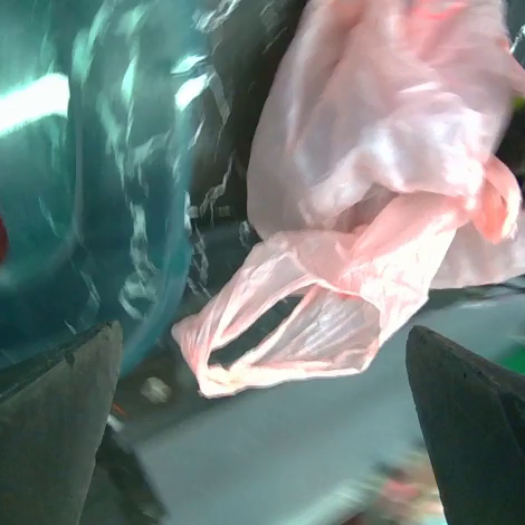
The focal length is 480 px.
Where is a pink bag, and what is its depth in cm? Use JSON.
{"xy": [390, 220], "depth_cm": 31.9}
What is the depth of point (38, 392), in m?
0.095
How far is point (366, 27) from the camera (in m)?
0.315
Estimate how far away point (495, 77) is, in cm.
29.4
